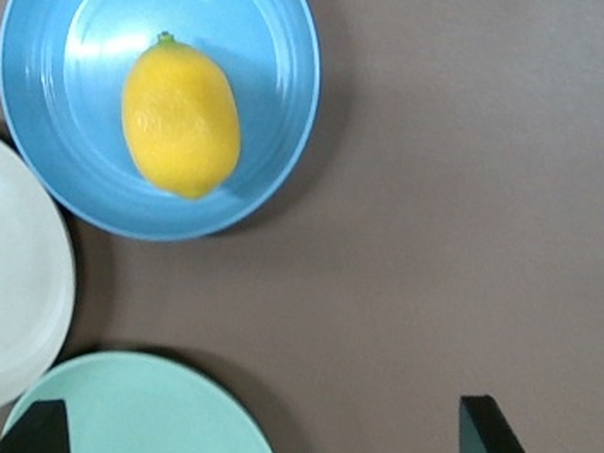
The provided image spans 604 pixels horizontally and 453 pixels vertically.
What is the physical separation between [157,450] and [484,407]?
351 mm

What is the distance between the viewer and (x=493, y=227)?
0.383m

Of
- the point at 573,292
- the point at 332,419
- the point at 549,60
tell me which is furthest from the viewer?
the point at 332,419

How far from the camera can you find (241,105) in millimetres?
387

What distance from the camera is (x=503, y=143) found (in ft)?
1.220

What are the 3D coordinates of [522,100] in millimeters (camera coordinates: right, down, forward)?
(123, -71, 365)

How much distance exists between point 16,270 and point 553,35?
36.4 cm

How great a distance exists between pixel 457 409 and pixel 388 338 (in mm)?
59

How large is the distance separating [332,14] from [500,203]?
14.5cm

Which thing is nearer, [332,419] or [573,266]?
[573,266]

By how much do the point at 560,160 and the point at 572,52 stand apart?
0.197ft

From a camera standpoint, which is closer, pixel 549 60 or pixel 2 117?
pixel 549 60

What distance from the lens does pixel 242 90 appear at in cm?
38.6

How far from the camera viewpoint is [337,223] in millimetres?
401

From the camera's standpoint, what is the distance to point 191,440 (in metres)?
0.442

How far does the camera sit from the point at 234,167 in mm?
372

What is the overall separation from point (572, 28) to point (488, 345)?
0.617ft

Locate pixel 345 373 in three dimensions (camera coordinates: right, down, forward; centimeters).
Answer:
(2.7, 9.0, 42.0)

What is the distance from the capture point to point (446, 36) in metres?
0.365

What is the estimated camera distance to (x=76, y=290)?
44.4 centimetres

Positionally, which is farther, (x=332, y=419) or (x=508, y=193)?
(x=332, y=419)

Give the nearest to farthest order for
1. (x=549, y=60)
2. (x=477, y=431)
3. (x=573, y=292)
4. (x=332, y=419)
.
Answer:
(x=477, y=431)
(x=549, y=60)
(x=573, y=292)
(x=332, y=419)

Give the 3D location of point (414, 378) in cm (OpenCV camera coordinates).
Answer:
(6.8, 9.1, 41.3)
